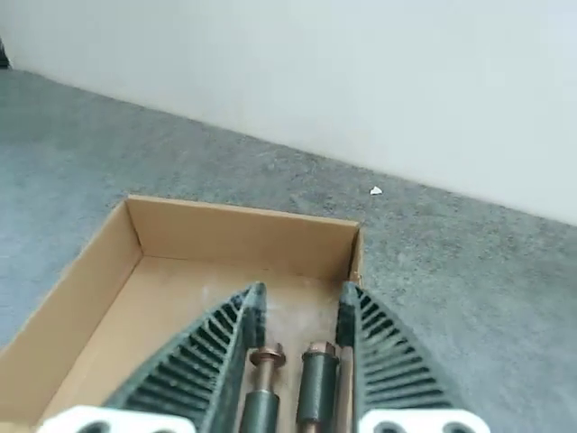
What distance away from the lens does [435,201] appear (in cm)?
35.4

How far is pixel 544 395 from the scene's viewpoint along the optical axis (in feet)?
0.729

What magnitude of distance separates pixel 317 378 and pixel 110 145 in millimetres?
333

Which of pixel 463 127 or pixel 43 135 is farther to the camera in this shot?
pixel 43 135

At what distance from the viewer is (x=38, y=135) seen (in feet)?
1.428

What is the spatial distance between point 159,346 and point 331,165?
0.232m

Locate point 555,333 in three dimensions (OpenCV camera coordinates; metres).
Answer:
(0.160, 0.072, 0.253)

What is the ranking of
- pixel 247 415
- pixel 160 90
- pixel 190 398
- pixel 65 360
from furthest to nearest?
pixel 160 90 → pixel 65 360 → pixel 247 415 → pixel 190 398

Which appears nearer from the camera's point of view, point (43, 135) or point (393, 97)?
point (393, 97)

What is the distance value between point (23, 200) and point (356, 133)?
0.299 meters

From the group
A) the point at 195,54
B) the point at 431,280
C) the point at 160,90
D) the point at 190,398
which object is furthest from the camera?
the point at 160,90

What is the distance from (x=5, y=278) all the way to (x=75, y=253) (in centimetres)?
4.6

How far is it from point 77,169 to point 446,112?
337 mm

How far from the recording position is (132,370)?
9.02 inches

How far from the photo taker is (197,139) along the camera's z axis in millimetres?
434

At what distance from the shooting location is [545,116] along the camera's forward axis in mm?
301

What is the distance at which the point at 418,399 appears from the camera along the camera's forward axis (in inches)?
3.20

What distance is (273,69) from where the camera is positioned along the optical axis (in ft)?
1.257

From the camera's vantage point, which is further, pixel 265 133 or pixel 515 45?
pixel 265 133

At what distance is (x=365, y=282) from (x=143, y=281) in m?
0.152

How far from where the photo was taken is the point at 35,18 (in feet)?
1.621

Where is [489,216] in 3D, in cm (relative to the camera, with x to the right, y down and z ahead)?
(15.9, -0.1, 33.9)

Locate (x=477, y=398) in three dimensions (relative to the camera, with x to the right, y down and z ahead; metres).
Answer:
(0.097, 0.098, 0.221)
